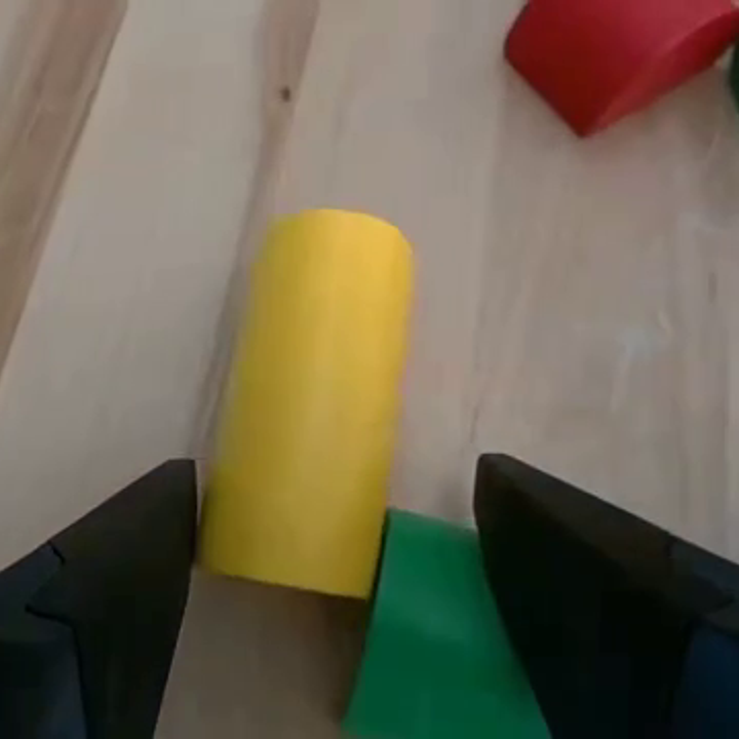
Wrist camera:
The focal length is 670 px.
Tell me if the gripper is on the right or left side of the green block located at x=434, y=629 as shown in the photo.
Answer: left
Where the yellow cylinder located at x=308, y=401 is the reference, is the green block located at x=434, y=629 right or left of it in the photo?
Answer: right
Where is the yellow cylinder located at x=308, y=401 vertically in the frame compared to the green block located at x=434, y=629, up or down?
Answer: up
